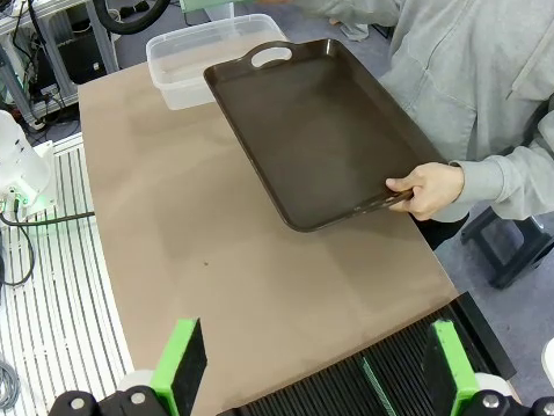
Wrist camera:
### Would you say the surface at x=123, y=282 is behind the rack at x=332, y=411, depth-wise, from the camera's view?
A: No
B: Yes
B: Yes

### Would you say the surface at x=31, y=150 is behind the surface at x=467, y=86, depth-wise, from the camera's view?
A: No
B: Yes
B: Yes

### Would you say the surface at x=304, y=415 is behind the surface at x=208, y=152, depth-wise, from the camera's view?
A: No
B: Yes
A: No

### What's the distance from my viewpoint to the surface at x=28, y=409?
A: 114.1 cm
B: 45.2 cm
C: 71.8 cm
C: 71.8 cm

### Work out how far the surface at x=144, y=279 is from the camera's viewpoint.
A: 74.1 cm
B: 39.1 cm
A: 74.1 cm

